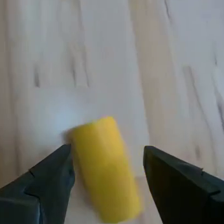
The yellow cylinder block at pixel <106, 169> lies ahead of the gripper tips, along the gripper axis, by 0.015 m.
